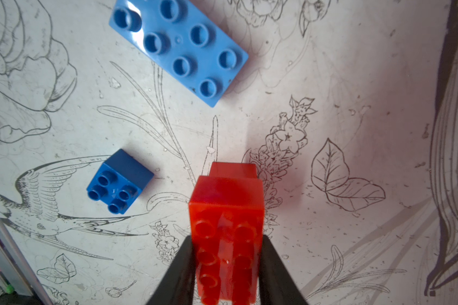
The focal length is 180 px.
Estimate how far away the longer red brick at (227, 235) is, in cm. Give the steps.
Real span ≈ 3.1 cm
Opposite edges: (191, 233), (262, 237)
Span in the image = √((262 − 191)² + (237 − 233)²) = 71 px
Distance from the camera = focal length × real span / span in the image = 180 × 3.1 / 71 = 7.9 cm
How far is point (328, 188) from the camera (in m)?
0.14
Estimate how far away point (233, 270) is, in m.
0.09
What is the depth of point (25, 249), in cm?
20.3
